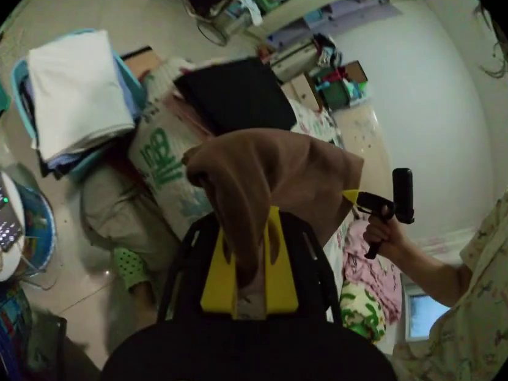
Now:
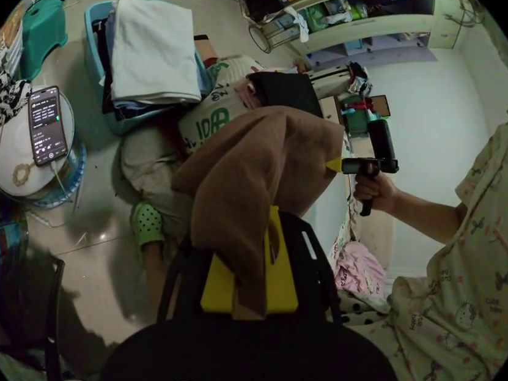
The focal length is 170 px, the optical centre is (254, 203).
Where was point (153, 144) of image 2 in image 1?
[109, 185]
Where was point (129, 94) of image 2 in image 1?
[57, 150]
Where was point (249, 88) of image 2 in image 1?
[176, 97]
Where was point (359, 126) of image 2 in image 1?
[338, 99]
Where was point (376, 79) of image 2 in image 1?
[345, 46]
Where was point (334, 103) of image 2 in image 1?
[306, 81]
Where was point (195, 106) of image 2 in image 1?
[134, 134]
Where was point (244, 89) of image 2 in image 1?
[172, 99]
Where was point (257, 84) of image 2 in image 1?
[184, 89]
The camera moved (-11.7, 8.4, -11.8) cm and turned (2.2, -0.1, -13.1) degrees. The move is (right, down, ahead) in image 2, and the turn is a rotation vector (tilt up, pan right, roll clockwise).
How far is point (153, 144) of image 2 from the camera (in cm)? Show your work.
Same point in image 1: (109, 185)
Lens distortion: too large to triangulate
Depth ~ 71.5 cm
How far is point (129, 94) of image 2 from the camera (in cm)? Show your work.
Same point in image 1: (57, 150)
Lens distortion: too large to triangulate
Depth ~ 37.8 cm
